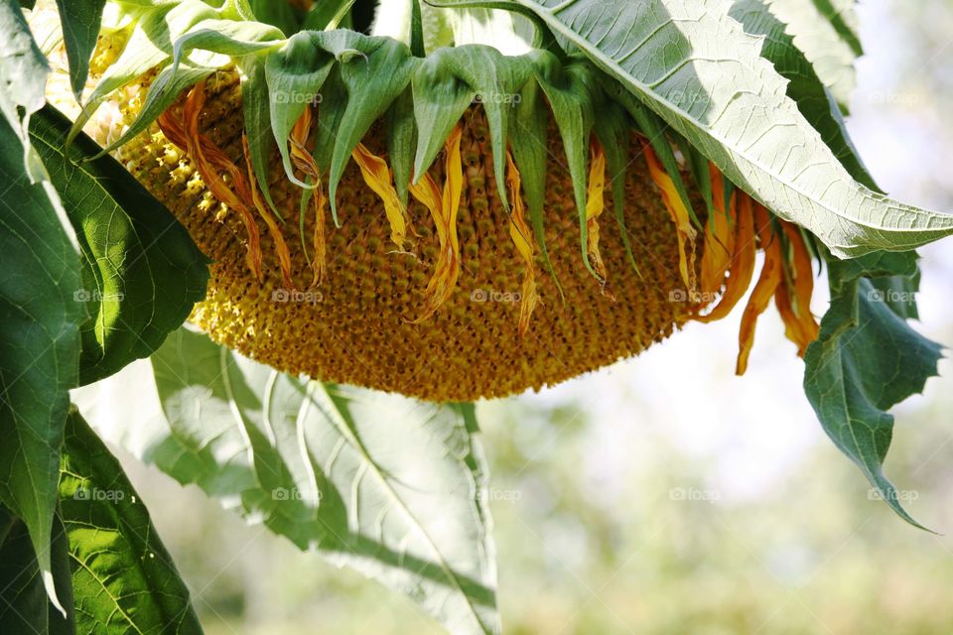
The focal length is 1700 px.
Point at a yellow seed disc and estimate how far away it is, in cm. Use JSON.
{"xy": [397, 283], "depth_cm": 55.7}
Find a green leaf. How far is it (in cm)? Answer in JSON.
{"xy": [119, 253], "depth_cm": 52.6}
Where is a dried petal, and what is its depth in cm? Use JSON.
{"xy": [444, 225], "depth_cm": 53.8}
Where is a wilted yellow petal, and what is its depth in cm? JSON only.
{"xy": [212, 177], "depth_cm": 54.2}
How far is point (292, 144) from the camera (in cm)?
52.0
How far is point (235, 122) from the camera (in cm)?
54.3
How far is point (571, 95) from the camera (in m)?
0.526
